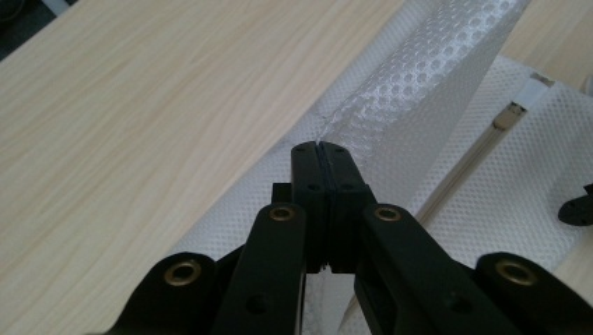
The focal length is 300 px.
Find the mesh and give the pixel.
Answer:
[418,77]

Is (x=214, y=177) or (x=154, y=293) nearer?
(x=154, y=293)

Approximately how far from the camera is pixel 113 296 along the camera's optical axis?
218 mm

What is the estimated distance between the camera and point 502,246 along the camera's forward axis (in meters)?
0.20

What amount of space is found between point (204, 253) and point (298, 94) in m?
0.15

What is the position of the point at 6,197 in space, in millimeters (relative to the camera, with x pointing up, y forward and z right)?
(-25, 255, -245)

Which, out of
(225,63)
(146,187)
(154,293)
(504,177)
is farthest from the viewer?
(225,63)

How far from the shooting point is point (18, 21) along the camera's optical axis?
1.21m

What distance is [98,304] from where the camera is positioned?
0.22 metres

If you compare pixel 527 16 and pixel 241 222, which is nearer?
pixel 241 222

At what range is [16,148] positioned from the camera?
0.27 meters

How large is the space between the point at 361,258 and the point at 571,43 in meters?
0.29

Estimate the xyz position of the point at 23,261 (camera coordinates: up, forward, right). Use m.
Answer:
(-0.073, 0.234, -0.212)

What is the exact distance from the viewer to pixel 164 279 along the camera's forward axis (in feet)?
0.19

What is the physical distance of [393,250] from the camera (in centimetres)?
6.2

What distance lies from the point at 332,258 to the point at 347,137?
0.07 m

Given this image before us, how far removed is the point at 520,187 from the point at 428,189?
63 mm

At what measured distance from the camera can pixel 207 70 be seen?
27.5 cm
